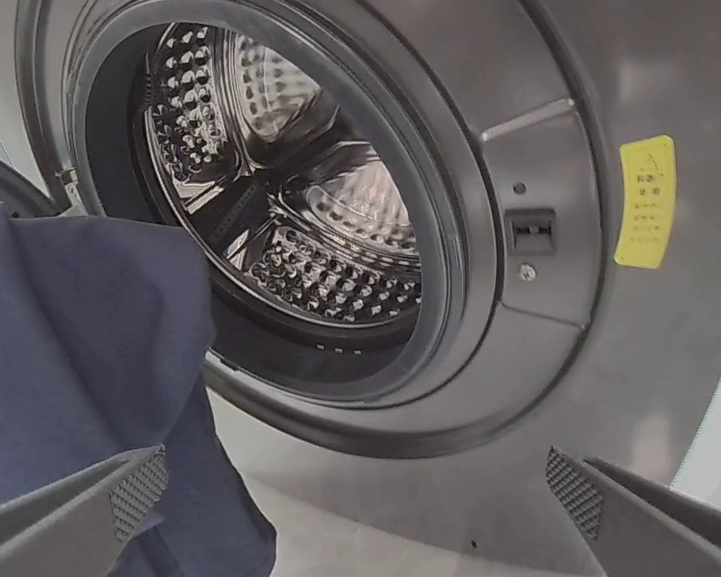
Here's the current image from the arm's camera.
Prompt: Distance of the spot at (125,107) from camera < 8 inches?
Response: No

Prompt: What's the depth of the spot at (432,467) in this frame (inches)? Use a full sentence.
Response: The camera is separated from the spot at (432,467) by 13.1 inches.

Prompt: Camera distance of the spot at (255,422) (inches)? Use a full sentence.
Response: Measured from the camera, the spot at (255,422) is 17.4 inches away.

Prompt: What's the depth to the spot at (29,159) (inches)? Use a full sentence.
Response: The camera sees the spot at (29,159) at a depth of 12.7 inches.

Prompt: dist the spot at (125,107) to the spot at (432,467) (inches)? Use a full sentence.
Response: Taking depth into account, the spot at (125,107) and the spot at (432,467) are 15.4 inches apart.

